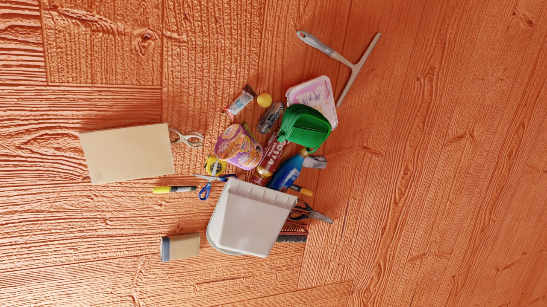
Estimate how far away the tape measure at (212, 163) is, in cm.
110.6
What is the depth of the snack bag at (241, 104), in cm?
105.8
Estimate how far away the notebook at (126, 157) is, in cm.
100.1
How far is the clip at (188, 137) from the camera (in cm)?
104.1
